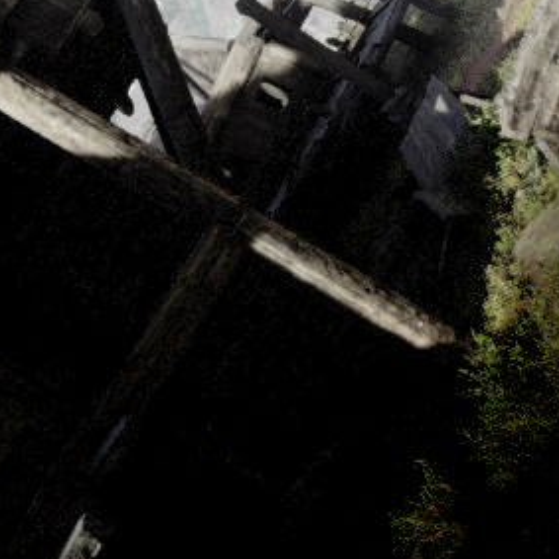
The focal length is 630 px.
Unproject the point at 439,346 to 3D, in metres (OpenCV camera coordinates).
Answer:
(1.39, 0.59, 5.87)

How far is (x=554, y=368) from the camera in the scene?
5.14m

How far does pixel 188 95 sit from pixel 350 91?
9.29 m

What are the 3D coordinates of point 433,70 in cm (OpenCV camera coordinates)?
(388, -544, 1695)

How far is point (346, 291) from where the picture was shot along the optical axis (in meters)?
5.74

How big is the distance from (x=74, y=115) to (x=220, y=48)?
46.1 feet

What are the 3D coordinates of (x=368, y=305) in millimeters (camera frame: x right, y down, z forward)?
(756, 224, 5771)

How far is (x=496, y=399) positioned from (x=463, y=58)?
33.5ft

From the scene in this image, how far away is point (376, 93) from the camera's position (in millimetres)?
12797

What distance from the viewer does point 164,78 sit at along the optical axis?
7.73 metres

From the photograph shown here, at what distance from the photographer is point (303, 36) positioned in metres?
12.5

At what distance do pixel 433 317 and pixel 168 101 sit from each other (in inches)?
165

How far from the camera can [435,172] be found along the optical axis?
1051 centimetres

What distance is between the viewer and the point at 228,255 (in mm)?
5596

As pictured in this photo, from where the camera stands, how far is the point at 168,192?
5549 millimetres

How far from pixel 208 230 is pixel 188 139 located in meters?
2.67

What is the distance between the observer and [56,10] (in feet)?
24.8
